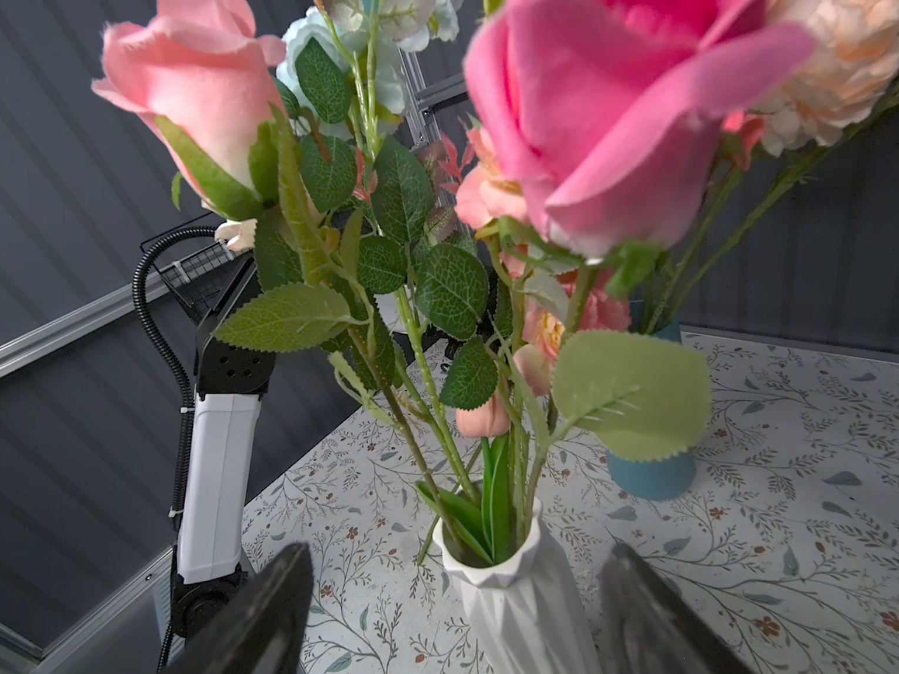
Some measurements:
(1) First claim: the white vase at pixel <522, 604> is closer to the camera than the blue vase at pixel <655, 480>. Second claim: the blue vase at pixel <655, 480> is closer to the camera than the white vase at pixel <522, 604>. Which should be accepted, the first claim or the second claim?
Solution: the first claim
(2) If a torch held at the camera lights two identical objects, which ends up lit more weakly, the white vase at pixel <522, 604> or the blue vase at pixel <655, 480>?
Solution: the blue vase
